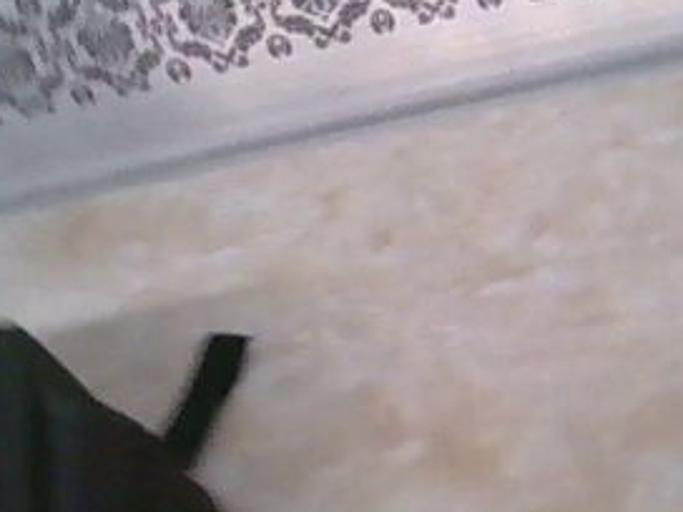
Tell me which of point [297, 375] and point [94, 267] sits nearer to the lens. point [297, 375]
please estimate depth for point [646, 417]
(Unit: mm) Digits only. 381
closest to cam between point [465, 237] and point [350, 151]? point [465, 237]
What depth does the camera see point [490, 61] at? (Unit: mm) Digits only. 568
